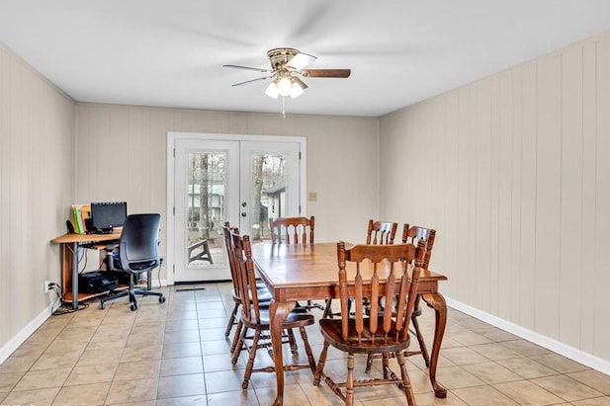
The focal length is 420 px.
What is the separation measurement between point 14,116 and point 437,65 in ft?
10.9

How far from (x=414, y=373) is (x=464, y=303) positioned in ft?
5.47

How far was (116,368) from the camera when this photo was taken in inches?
109

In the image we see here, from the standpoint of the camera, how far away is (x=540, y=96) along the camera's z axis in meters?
3.21

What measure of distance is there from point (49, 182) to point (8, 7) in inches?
77.7

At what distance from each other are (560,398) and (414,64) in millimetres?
2561

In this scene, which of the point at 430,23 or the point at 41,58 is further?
the point at 41,58

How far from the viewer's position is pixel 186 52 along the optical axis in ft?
10.4

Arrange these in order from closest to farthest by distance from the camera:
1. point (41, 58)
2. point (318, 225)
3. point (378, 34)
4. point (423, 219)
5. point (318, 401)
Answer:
point (318, 401) → point (378, 34) → point (41, 58) → point (423, 219) → point (318, 225)

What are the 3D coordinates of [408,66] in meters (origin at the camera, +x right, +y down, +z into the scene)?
(0.87, -1.15, 3.50)

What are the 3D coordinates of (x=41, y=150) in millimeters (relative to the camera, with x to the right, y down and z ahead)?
(-2351, -467, 3739)

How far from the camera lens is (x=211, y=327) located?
361 cm

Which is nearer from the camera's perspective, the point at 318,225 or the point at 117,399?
the point at 117,399

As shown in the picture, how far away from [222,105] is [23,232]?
254 cm

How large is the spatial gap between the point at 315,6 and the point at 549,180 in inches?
84.7

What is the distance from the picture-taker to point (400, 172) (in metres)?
5.30

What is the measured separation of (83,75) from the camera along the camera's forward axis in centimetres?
379

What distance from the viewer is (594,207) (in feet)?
9.14

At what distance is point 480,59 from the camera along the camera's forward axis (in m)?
3.30

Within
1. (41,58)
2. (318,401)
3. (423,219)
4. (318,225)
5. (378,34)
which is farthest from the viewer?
(318,225)

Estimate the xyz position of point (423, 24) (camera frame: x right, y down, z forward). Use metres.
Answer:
(0.75, -1.13, 2.63)

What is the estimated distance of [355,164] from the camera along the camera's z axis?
5.85 m
